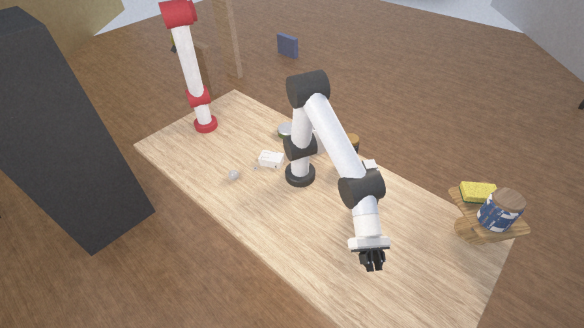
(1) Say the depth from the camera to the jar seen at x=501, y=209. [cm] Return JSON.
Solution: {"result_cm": 74.5}
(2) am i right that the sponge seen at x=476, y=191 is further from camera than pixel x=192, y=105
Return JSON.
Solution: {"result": false}
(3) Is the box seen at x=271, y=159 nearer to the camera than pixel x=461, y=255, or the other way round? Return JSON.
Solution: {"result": "pixel x=461, y=255"}
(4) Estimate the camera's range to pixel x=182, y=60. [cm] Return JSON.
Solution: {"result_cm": 104.1}
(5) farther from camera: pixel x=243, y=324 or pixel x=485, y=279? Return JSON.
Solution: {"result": "pixel x=243, y=324"}
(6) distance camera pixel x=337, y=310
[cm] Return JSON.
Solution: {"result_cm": 78.0}
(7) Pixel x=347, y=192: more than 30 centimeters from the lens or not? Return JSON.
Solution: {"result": true}
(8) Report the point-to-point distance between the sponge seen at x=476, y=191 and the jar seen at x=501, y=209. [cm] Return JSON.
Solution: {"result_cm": 12.2}
